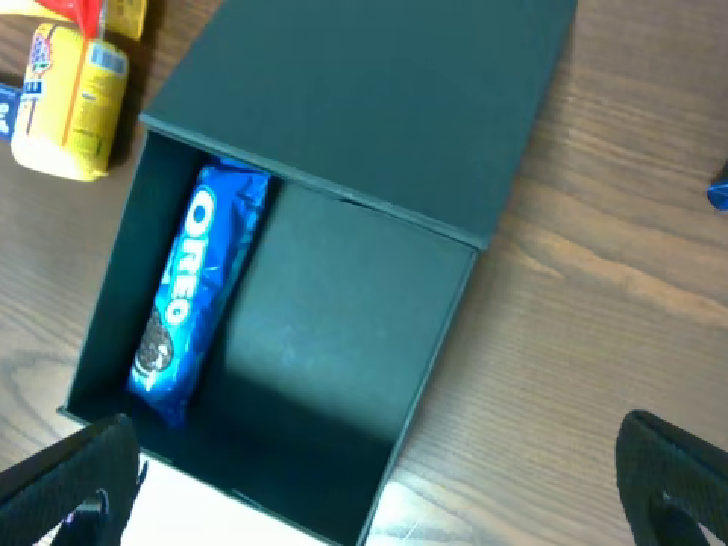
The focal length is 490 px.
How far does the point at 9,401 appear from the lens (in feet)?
1.312

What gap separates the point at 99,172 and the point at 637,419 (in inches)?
14.13

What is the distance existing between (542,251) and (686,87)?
0.419 ft

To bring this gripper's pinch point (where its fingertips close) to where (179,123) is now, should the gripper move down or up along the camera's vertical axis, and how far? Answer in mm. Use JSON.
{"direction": "up", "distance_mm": 116}

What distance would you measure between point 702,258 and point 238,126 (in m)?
0.284

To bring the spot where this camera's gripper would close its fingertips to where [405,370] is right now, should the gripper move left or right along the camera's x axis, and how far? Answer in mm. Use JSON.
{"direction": "right", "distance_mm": 27}

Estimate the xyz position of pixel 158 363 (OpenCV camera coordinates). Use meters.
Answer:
(-0.133, 0.059, 0.321)

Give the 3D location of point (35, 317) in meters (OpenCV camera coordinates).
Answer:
(-0.259, 0.035, 0.390)

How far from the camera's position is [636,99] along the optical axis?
29.5cm

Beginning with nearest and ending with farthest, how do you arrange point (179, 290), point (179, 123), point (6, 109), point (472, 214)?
point (472, 214) < point (179, 123) < point (179, 290) < point (6, 109)

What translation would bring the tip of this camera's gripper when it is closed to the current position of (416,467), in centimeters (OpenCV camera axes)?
(3.5, 9.9, 24.2)

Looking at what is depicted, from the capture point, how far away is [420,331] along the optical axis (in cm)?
32.8

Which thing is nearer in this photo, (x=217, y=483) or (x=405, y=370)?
(x=217, y=483)

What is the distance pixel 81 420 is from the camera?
294mm

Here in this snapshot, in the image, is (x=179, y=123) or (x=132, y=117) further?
(x=132, y=117)

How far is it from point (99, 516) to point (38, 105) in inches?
12.38

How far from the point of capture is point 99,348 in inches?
11.95

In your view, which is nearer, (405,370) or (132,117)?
(405,370)

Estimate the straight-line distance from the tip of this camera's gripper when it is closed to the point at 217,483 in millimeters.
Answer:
225

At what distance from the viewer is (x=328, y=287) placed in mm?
339

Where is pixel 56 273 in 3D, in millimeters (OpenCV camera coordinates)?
(-239, 1, 383)

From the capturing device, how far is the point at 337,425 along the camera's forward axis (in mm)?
343

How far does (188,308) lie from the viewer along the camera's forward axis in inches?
12.41

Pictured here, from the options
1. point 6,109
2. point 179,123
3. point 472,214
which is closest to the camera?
point 472,214

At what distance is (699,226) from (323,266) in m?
0.236

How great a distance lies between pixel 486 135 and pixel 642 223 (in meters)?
0.120

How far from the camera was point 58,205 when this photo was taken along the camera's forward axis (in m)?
0.379
